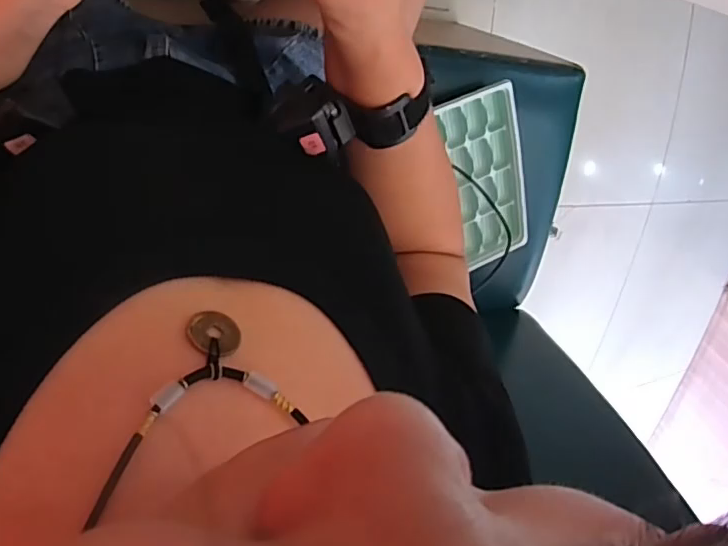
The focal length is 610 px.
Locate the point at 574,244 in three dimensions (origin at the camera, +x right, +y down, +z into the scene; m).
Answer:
(0.699, -0.065, 1.924)

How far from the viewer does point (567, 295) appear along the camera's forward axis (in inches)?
80.06

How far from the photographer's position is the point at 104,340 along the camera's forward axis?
22.1 centimetres

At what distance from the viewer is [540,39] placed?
4.685 ft

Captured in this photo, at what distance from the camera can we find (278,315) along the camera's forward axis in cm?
26.4

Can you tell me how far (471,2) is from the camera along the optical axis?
1.31m

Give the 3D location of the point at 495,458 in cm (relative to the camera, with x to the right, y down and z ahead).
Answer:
(7.4, 9.6, 30.8)

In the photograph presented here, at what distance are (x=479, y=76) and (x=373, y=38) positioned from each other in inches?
24.05

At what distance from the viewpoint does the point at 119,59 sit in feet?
1.61

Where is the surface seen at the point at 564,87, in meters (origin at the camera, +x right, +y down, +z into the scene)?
(0.347, -0.280, 0.942)

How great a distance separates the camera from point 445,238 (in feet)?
1.48

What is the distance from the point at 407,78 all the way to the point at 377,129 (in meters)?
0.04

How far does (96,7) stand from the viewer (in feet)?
1.80

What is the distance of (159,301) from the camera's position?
0.791ft
